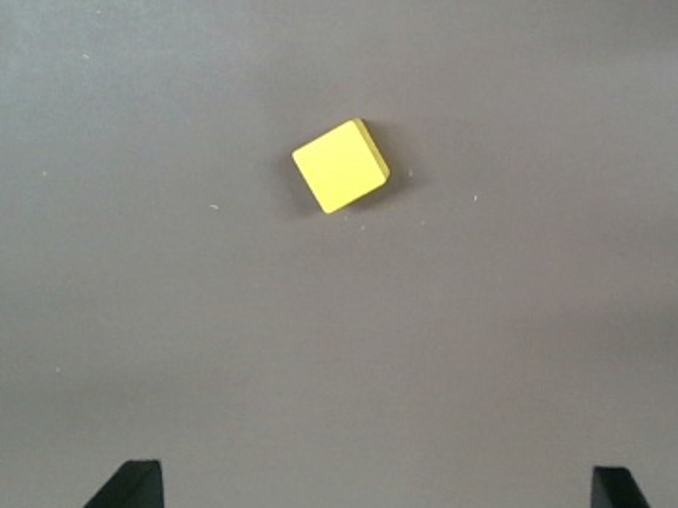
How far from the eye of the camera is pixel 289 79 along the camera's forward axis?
0.544 meters

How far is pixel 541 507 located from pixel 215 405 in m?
0.281

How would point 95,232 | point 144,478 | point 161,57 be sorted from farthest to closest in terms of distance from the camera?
point 95,232
point 161,57
point 144,478

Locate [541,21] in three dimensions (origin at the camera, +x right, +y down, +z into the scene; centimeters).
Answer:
(14.7, -17.0, 51.0)

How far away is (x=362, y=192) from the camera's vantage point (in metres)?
0.504

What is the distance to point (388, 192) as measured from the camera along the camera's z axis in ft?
1.816

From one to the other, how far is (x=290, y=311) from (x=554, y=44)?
0.287 meters

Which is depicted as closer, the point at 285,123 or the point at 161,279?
the point at 285,123

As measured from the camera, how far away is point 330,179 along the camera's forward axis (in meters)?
0.505

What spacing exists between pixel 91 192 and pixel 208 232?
93mm

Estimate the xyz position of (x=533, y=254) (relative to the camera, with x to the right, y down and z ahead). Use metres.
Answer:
(0.151, 0.001, 0.551)

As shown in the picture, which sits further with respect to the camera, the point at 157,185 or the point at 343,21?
the point at 157,185

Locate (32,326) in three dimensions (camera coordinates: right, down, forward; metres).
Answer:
(-0.240, 0.057, 0.615)

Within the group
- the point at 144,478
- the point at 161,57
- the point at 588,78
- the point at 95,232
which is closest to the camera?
the point at 144,478

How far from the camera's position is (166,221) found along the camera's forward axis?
58.0cm

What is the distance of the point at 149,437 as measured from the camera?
2.054 feet

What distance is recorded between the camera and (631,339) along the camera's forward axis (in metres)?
0.556

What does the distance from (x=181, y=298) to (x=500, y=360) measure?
0.256m

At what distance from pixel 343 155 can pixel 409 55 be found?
9.6cm

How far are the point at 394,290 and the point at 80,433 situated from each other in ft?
0.939

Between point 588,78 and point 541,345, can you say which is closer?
point 588,78

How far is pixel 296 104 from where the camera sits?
1.795 ft

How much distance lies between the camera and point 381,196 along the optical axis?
1.821ft
